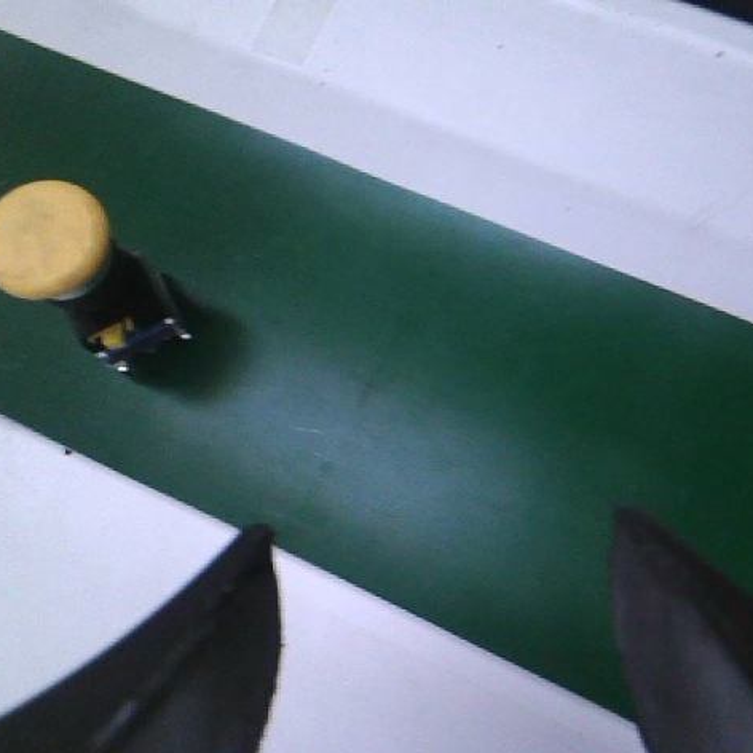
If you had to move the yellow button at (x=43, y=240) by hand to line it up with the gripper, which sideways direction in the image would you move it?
right
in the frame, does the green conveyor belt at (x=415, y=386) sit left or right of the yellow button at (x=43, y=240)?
right
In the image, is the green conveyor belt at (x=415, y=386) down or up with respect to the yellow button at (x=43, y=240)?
down
